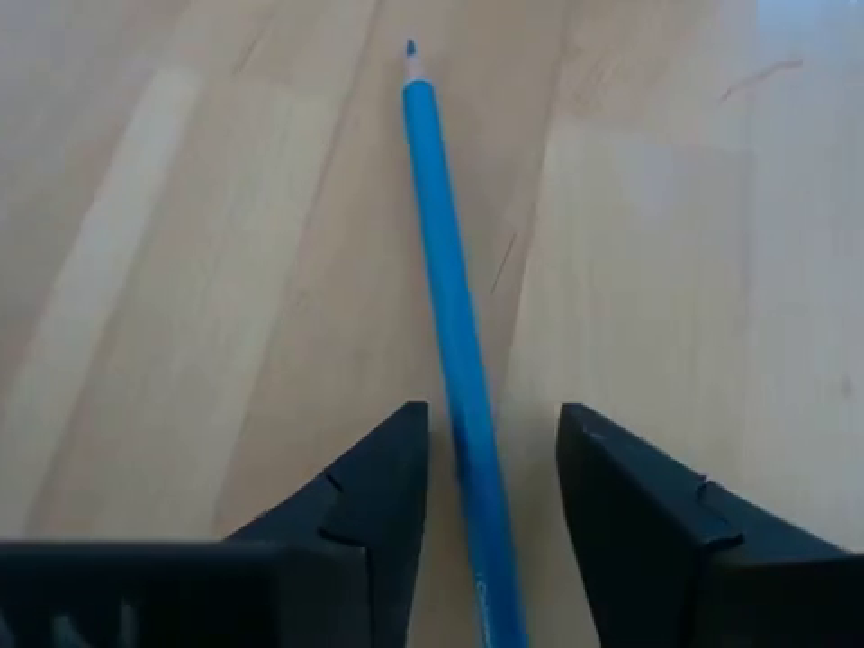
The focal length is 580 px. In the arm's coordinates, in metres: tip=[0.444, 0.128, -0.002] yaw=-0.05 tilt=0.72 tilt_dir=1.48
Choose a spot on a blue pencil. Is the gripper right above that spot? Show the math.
Blue pencil: at (452, 342)
Spot straight below the gripper: (498, 431)
Gap right in the picture ~ -0.009 m
Gap up in the picture ~ 0.015 m
Picture right, in the arm's axes = (cos(yaw), sin(yaw)) = (cos(-0.05), sin(-0.05)) = (0.999, -0.050)
Picture up, in the arm's axes = (-sin(yaw), cos(yaw)) = (0.050, 0.999)
Move = gap right * picture right + gap up * picture up = -0.009 * (0.999, -0.050) + 0.015 * (0.050, 0.999) = (-0.008, 0.015) m
Target = tip + move = (0.444, 0.128) + (-0.008, 0.015) = (0.436, 0.143) m
Length of the move = sqrt((-0.008)**2 + 0.015**2) = 0.017 m
Lined up (within 0.02 m)? 0.017 < 0.02, so yes
